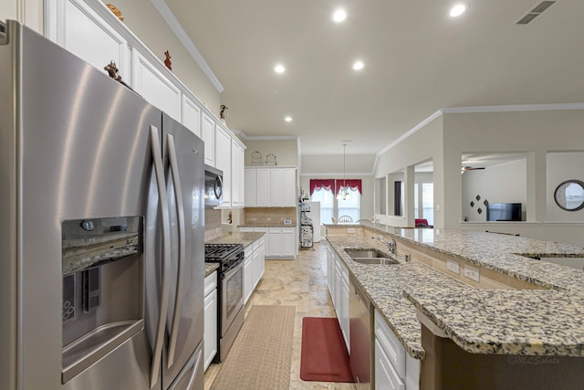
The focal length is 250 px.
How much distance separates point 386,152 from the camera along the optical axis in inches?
330

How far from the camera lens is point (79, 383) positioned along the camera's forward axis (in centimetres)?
68

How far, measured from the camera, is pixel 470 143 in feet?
15.7

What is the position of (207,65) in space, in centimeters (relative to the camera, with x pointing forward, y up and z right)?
(328, 167, -109)

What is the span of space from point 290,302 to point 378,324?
8.52 ft

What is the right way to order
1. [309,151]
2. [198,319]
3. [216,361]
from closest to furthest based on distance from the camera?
[198,319] < [216,361] < [309,151]

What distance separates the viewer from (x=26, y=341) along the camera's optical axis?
0.55 meters

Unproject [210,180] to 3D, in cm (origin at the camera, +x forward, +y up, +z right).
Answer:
(264, 15, -85)

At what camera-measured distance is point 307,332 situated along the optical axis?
279 centimetres

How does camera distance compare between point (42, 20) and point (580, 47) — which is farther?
point (580, 47)

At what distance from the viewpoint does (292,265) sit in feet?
19.2

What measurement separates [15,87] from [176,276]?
828 mm

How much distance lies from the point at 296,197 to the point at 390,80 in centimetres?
364

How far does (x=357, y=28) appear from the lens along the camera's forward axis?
257 centimetres

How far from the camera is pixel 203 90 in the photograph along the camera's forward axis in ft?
10.9

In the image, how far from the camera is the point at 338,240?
3438 mm

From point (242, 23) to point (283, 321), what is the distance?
329 centimetres

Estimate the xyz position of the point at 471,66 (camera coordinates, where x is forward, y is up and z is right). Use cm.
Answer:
(330, 167, 233)

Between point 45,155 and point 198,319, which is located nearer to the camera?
point 45,155

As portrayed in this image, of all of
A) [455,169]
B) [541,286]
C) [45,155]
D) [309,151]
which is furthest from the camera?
[309,151]

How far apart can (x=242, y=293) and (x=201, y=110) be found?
82.0 inches

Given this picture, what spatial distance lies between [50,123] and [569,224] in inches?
273

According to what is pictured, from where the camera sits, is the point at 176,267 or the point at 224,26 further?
the point at 224,26
